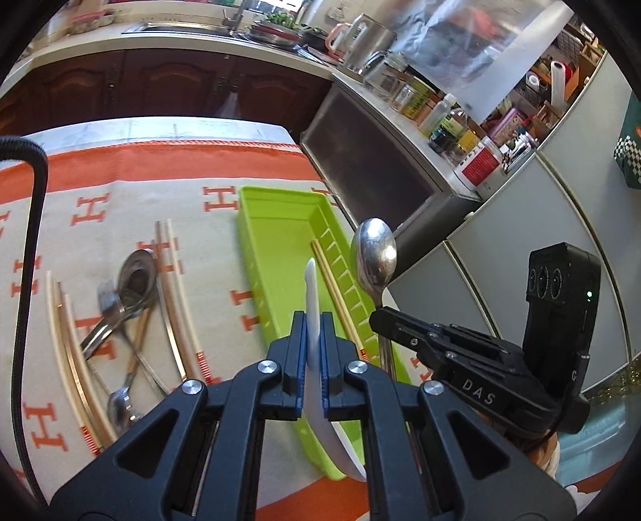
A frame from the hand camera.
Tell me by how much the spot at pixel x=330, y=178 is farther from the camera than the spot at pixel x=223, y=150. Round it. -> about 20 in
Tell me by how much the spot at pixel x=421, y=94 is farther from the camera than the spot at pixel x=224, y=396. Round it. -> about 26 in
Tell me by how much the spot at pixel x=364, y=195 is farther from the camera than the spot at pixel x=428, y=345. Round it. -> about 24 in
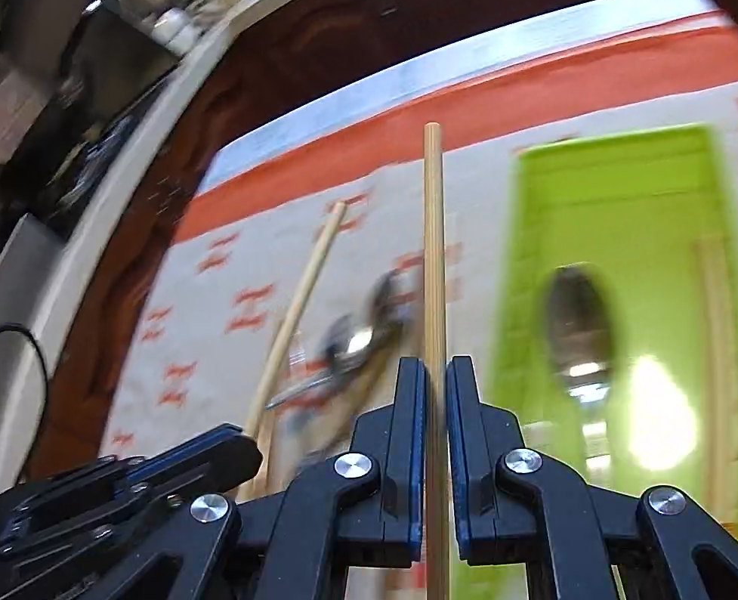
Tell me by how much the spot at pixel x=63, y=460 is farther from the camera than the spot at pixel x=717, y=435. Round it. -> about 14 in
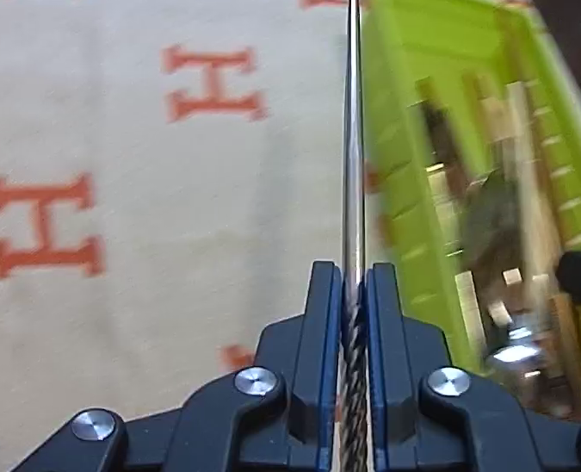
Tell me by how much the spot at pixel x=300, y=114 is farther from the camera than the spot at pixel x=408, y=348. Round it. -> about 7 in
